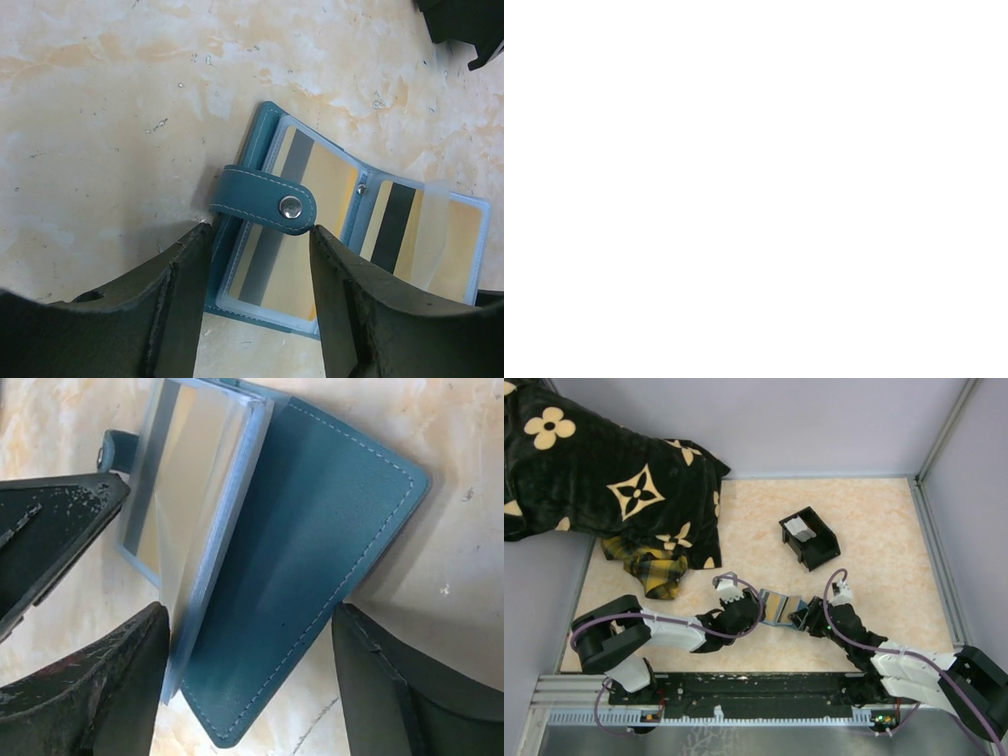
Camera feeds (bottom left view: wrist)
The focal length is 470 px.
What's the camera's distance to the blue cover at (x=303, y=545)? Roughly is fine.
Around 6 in.
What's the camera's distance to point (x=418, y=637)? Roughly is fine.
Around 6 in.
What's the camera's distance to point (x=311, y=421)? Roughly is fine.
Around 6 in.
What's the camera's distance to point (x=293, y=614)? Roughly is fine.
Around 6 in.
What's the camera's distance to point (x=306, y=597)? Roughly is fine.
Around 6 in.
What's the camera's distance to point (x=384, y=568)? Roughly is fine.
Around 6 in.
